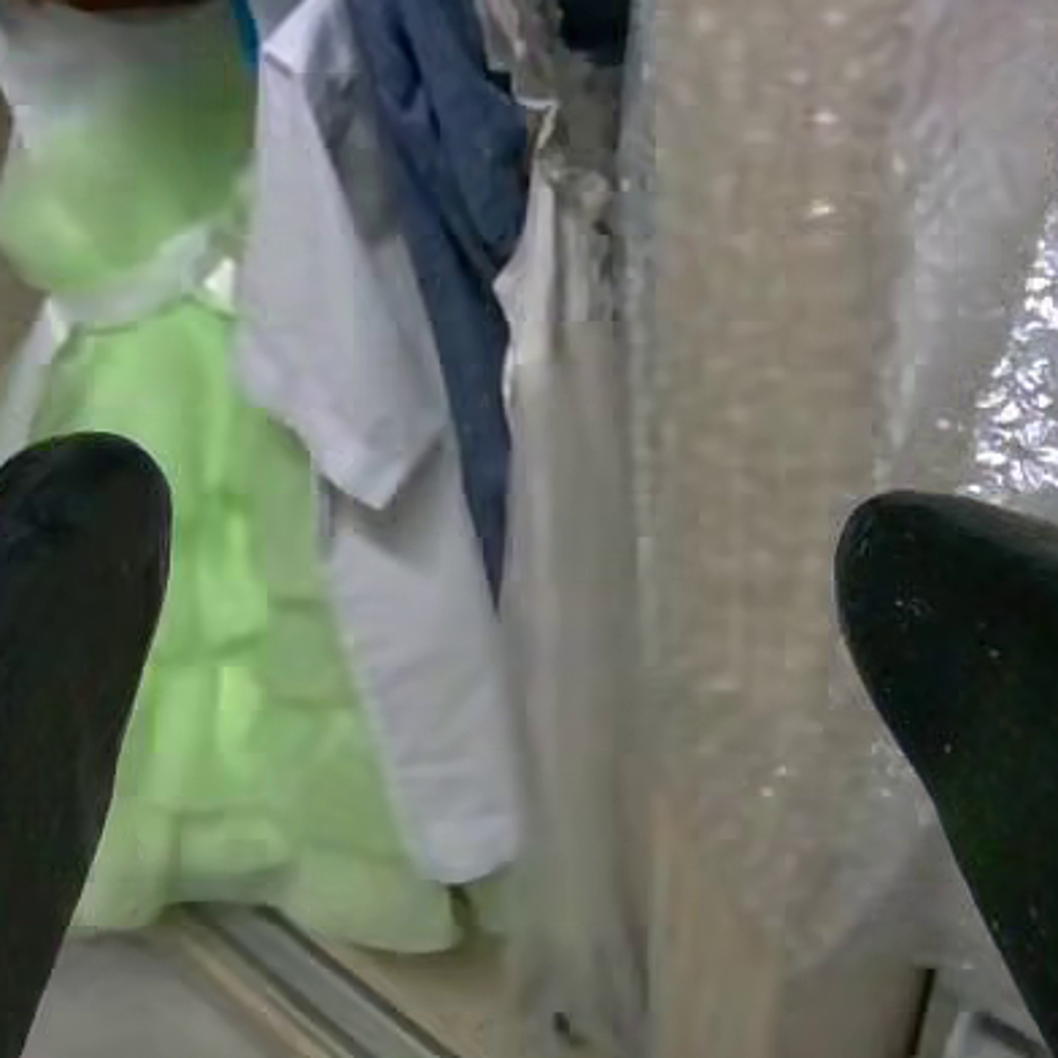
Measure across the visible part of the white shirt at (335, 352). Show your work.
Physical span ~ 39.4 cm
Edge pixels: (262, 67), (469, 877)
Apparent span = sqrt((469 - 262)**2 + (877 - 67)**2) = 836 px
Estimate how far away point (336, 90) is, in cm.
41.8
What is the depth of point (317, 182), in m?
0.432
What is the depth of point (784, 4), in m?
0.189
